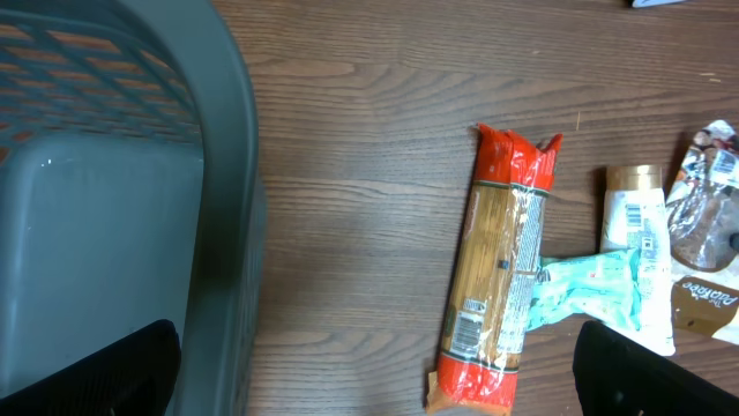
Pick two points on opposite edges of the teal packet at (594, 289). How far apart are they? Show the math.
Actual size: about 10.6 cm
Opposite edges: (534, 289), (636, 289)
Size in pixels = 636 - 534 = 102 px
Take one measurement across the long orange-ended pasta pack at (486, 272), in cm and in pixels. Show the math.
Actual size: about 7.8 cm
Opposite edges: (456, 267), (534, 281)
Size in pixels = sqrt((534 - 456)^2 + (281 - 267)^2) = 79 px
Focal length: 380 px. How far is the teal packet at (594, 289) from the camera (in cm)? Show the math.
Distance from the camera = focal length * actual size / size in pixels = 380 * 10.6 / 102 = 39.5 cm
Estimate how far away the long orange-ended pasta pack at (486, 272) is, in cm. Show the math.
Distance from the camera = focal length * actual size / size in pixels = 380 * 7.8 / 79 = 37.5 cm
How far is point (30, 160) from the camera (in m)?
0.346
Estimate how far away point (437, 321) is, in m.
0.407
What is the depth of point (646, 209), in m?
0.376
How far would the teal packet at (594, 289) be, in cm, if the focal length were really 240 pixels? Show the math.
Distance from the camera = focal length * actual size / size in pixels = 240 * 10.6 / 102 = 24.9 cm
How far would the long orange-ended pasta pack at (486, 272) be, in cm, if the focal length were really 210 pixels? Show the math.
Distance from the camera = focal length * actual size / size in pixels = 210 * 7.8 / 79 = 20.7 cm
